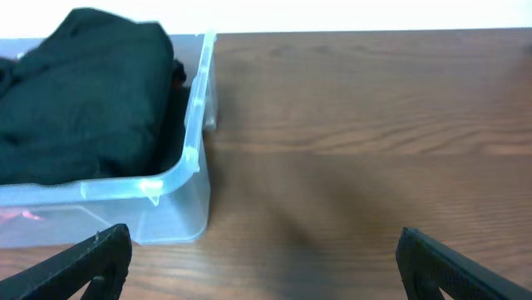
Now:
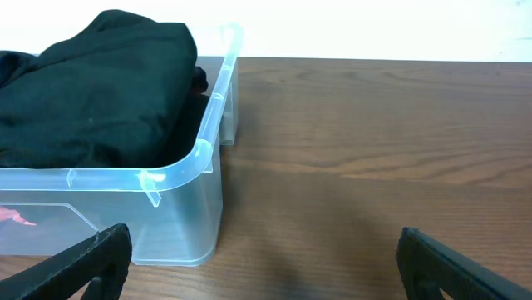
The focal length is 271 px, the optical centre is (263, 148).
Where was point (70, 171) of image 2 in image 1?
[81, 184]
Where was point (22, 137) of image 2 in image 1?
[29, 155]
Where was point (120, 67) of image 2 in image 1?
[104, 75]
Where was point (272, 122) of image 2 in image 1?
[250, 103]
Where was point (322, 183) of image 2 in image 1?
[298, 161]
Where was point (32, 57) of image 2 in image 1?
[13, 64]
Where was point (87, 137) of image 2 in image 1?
[88, 150]
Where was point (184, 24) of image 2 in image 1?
[158, 24]
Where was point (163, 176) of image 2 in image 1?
[160, 183]
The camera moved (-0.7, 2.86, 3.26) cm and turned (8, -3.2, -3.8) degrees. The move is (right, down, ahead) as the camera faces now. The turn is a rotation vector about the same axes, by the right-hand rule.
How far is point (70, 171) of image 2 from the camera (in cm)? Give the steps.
In image 1: (81, 184)
Lens distortion: small
With the camera's turn undone = (81, 184) rotated by (-8, 3.2, 3.8) degrees = (95, 210)
Shift in y = 210 - 171 = 39 px
Pixels from centre = 210 - 148 = 62 px
Depth = (focal length · move down - pixels from centre · move ahead) / shift = (271 · 2.86 - 62 · 3.26) / 39 = (775.06 - 202.12) / 39 = 572.94 / 39 = 14.7 cm
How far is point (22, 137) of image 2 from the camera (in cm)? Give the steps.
In image 1: (29, 155)
Lens distortion: small
With the camera's turn undone = (29, 155) rotated by (-8, 3.2, 3.8) degrees = (51, 177)
Shift in y = 177 - 137 = 40 px
Pixels from centre = 177 - 148 = 29 px
Depth = (focal length · move down - pixels from centre · move ahead) / shift = (271 · 2.86 - 29 · 3.26) / 40 = (775.06 - 94.54) / 40 = 680.52 / 40 = 17.0 cm
